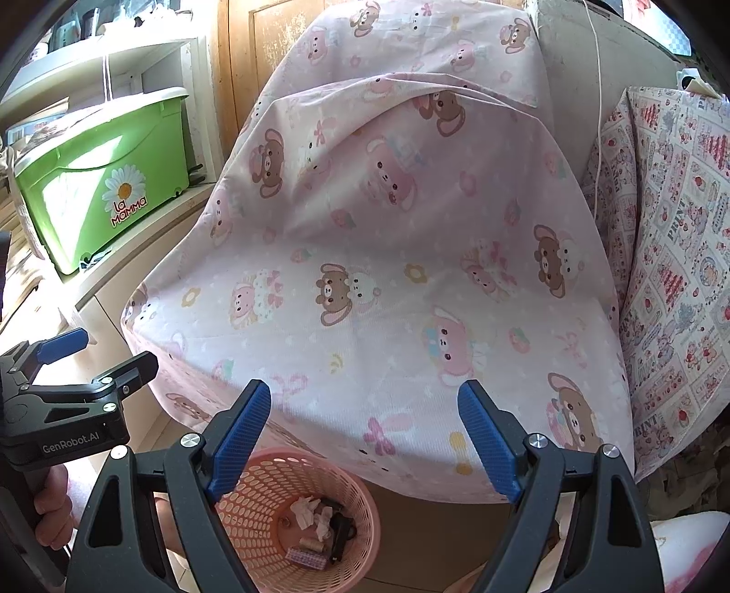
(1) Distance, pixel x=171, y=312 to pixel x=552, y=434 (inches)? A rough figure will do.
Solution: 15
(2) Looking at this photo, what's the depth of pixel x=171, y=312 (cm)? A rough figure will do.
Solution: 27
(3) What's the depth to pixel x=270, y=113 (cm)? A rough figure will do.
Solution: 31
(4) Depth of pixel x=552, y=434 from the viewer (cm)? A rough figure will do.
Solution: 16
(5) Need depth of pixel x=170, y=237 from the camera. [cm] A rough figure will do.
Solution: 50
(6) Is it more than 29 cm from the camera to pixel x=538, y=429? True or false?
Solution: false
